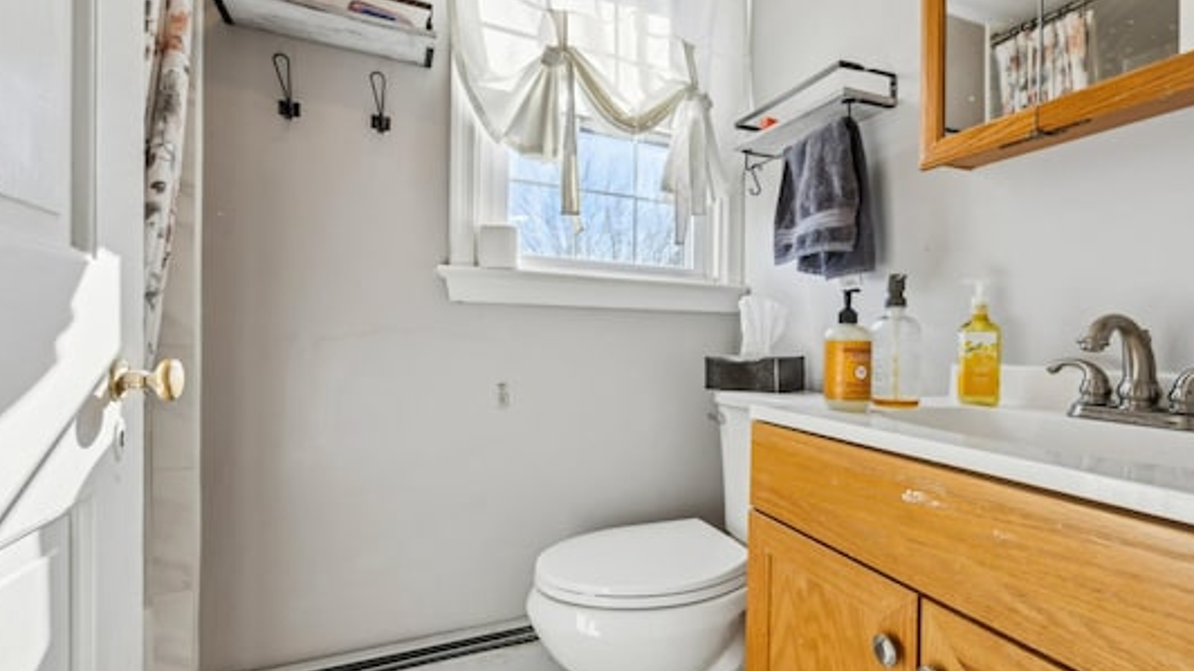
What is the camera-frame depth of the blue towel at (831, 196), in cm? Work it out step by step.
Opposite edges: (832, 121), (846, 277)
True span across the line of sight ≈ 35.9 cm
Span in the image = √((846 - 832)² + (277 - 121)²) = 157 px
Focal length ≈ 560 px
Depth = focal length × true span / span in the image = 560 × 35.9 / 157 = 128.1 cm
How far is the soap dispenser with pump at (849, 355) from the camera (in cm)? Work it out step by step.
Opposite edges: (848, 286), (848, 409)
True span across the line of sight ≈ 19.0 cm
Span in the image = 409 - 286 = 123 px
Depth = focal length × true span / span in the image = 560 × 19.0 / 123 = 86.5 cm
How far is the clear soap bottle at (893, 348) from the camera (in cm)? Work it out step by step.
Opposite edges: (896, 272), (895, 407)
True span across the line of sight ≈ 23.5 cm
Span in the image = √((896 - 895)² + (407 - 272)²) = 135 px
Depth = focal length × true span / span in the image = 560 × 23.5 / 135 = 97.5 cm
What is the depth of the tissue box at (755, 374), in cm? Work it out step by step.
Opposite edges: (704, 374), (805, 374)
True span across the line of sight ≈ 26.3 cm
Span in the image = 805 - 704 = 101 px
Depth = focal length × true span / span in the image = 560 × 26.3 / 101 = 145.8 cm
